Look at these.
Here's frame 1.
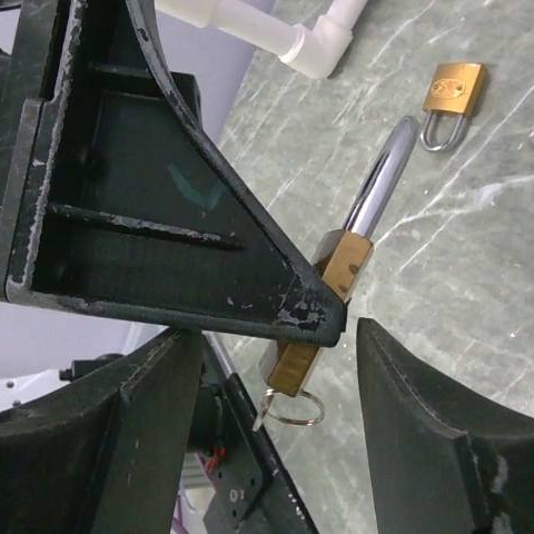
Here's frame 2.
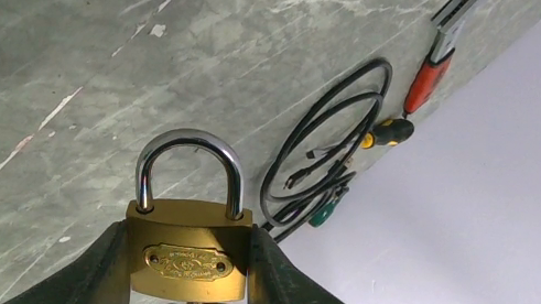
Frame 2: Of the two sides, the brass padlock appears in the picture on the left.
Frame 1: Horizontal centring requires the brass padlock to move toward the left.
